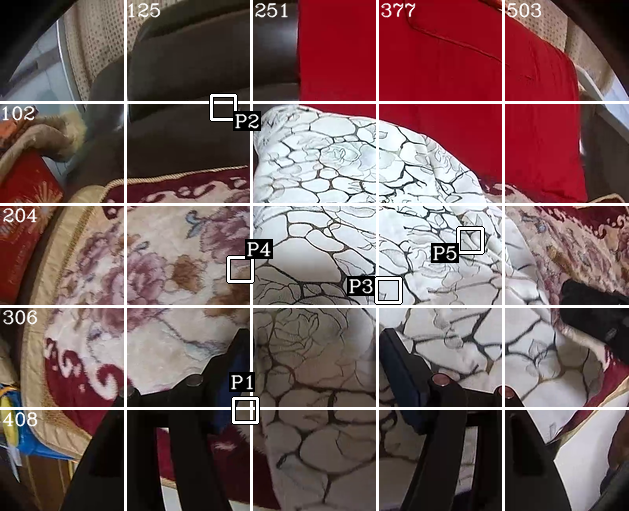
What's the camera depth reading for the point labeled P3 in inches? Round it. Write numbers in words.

Five inches.

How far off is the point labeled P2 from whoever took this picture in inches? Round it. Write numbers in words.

Fifteen inches.

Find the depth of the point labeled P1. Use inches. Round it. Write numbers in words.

Seven inches.

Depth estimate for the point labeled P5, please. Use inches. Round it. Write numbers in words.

Six inches.

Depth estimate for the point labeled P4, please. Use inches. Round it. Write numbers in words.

Ten inches.

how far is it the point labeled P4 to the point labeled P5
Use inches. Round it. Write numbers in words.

Nine inches.

